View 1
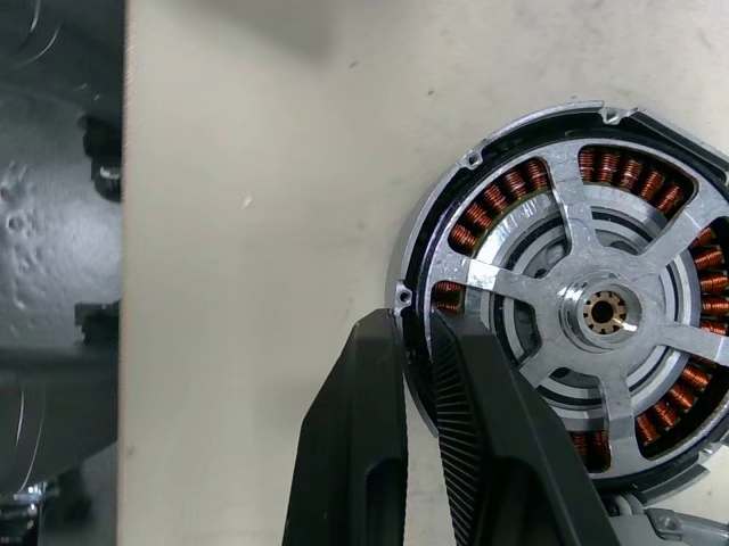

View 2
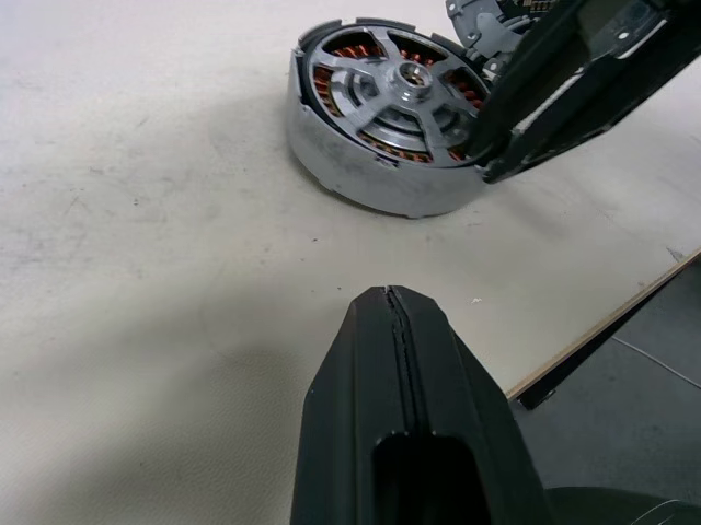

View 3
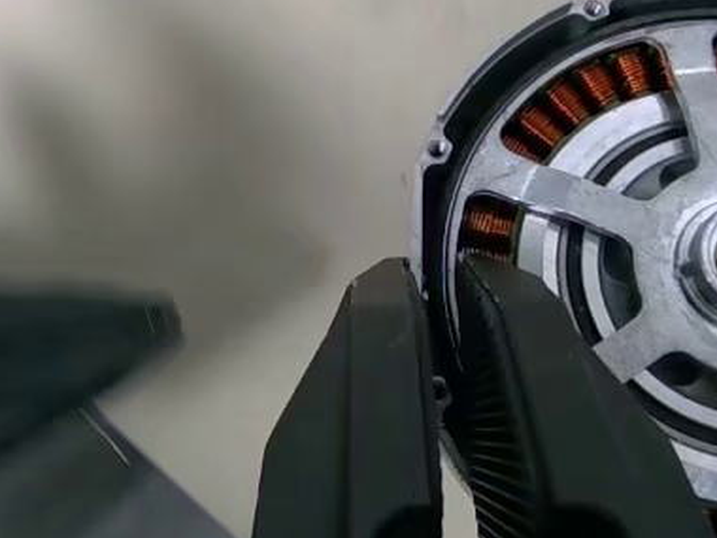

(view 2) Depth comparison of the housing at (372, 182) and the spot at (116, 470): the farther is the housing at (372, 182).
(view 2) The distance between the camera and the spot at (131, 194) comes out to 0.141 meters.
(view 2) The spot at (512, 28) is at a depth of 0.166 meters.
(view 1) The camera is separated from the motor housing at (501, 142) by 0.113 meters.
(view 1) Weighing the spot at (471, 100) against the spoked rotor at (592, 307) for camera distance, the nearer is the spoked rotor at (592, 307).
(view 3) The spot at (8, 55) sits 0.170 meters from the camera.
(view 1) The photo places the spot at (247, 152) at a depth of 0.126 meters.
